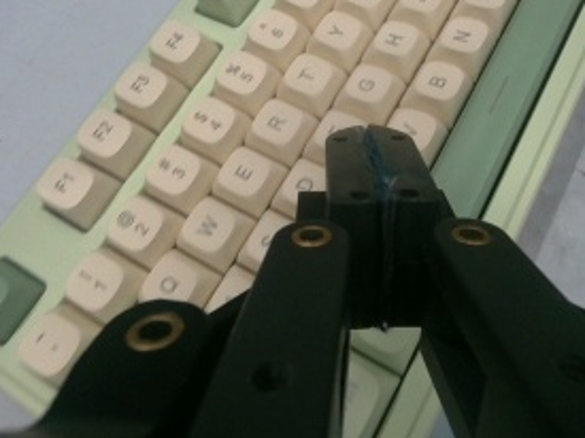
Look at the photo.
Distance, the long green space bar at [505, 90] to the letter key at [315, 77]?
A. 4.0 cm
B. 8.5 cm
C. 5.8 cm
C. 5.8 cm
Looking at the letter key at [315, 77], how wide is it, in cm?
1.7 cm
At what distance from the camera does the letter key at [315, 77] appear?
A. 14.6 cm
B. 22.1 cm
A. 14.6 cm
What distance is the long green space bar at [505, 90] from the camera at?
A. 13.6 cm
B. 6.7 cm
A. 13.6 cm
